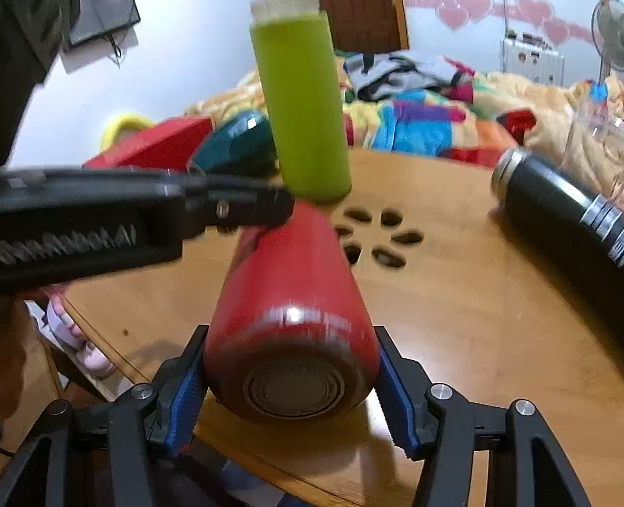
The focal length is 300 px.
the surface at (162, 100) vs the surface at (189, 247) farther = surface at (162, 100)
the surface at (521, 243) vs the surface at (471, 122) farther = surface at (471, 122)
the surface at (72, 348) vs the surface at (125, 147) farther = surface at (125, 147)
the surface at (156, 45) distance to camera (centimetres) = 112.3
